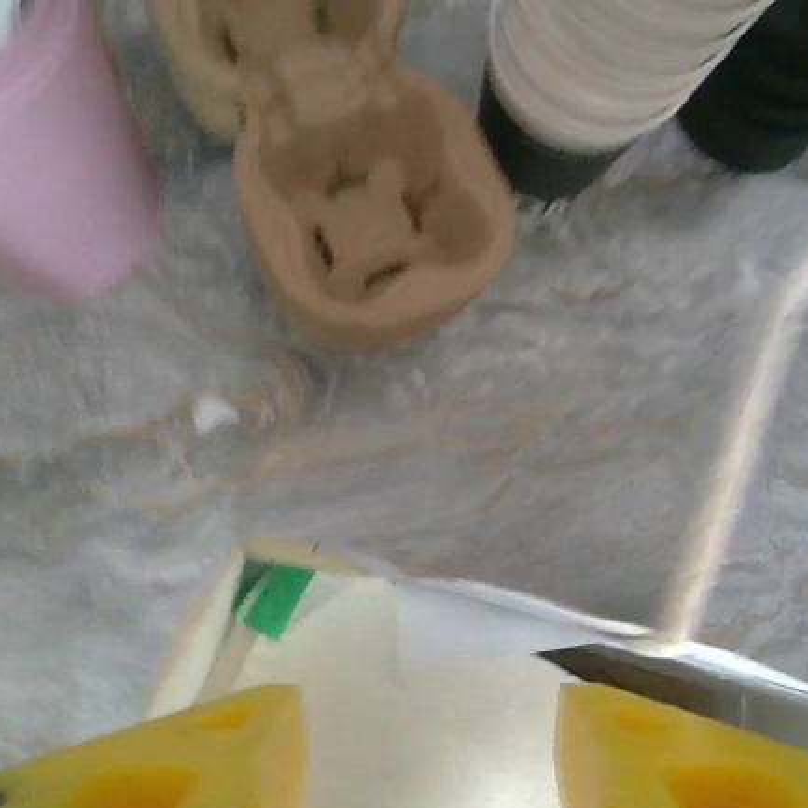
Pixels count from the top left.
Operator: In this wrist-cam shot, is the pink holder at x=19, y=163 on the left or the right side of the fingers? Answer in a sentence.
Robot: Relative to my fingers, the pink holder at x=19, y=163 is on my left.
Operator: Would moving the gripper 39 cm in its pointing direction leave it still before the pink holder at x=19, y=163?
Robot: No.
